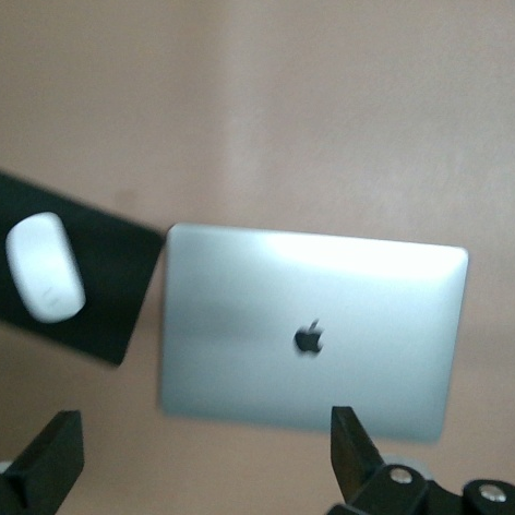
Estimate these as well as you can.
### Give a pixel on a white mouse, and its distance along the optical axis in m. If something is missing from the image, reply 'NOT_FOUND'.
45,265, 0.432 metres

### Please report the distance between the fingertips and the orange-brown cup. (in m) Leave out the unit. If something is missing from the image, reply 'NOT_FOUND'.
NOT_FOUND

